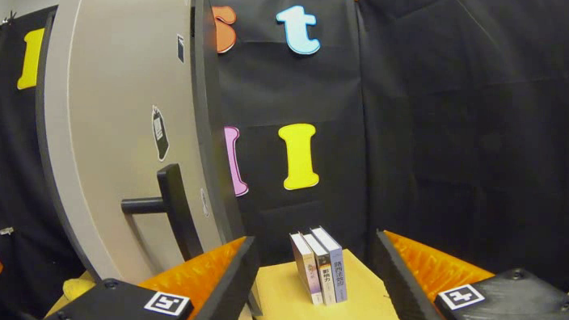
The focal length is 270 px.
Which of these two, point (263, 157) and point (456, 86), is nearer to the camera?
point (456, 86)

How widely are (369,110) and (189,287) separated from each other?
1.174 meters

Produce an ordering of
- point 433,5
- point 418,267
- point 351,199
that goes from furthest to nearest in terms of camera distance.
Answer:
point 351,199
point 433,5
point 418,267

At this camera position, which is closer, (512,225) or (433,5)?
(512,225)

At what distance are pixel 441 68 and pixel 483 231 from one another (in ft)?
2.086

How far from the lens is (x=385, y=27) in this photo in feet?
3.113

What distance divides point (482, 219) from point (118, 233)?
2.876 ft

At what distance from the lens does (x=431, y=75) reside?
767mm

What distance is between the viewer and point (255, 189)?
1.044 m

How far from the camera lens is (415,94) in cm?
86.7

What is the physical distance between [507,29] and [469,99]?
0.918 feet

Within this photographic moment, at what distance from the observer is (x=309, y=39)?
1.070 m

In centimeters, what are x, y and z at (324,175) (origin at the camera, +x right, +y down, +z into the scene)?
(17.3, 8.0, 112.8)

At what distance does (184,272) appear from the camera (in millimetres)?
111

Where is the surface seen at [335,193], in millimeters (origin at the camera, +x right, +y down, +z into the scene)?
(228, 176, 1151)

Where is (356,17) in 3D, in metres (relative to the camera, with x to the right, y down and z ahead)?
(0.375, -0.854, 1.152)

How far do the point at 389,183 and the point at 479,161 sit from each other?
0.480 metres

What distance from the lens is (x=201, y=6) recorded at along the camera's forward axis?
0.379 metres

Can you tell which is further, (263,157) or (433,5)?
(263,157)

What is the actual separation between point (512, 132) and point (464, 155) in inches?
7.77

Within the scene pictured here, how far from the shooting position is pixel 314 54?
1083 mm

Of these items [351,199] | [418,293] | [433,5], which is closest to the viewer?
[418,293]

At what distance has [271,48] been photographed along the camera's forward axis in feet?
3.339
